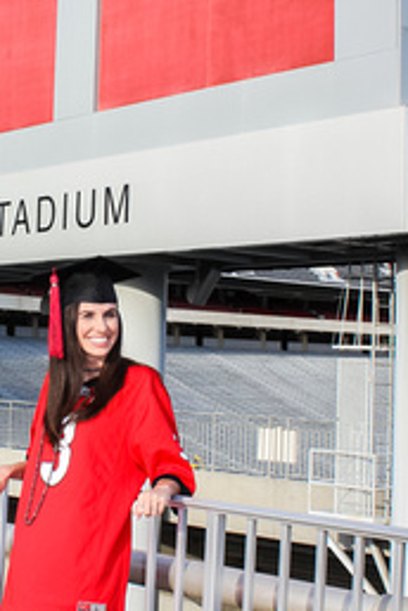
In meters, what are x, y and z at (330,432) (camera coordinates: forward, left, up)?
(16.80, -1.87, -1.88)

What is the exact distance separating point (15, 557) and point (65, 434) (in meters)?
0.39

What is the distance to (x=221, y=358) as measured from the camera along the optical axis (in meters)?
41.3

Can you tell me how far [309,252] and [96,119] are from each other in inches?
95.4

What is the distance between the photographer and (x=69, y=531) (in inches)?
119

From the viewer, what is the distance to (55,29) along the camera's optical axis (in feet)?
35.9

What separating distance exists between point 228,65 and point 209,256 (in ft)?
5.78

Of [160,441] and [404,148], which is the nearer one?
[160,441]

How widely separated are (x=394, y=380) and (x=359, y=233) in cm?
144

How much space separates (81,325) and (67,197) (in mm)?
7443

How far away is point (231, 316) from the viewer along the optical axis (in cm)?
4874

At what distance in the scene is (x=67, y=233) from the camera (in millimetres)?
10416

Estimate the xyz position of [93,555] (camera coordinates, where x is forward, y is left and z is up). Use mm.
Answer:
(3020, 303, -679)

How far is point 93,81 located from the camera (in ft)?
34.4

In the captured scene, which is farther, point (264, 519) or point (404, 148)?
point (404, 148)

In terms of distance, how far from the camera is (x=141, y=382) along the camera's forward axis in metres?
3.10

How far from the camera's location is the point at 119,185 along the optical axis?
990cm

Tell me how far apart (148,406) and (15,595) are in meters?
0.65

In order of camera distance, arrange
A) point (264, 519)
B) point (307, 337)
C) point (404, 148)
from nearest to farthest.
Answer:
1. point (264, 519)
2. point (404, 148)
3. point (307, 337)

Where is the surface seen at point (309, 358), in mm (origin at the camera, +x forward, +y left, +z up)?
(45173, -4214, -2112)

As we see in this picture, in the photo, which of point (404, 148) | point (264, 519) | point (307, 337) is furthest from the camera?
point (307, 337)

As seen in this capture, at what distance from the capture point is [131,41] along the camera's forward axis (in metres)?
10.2
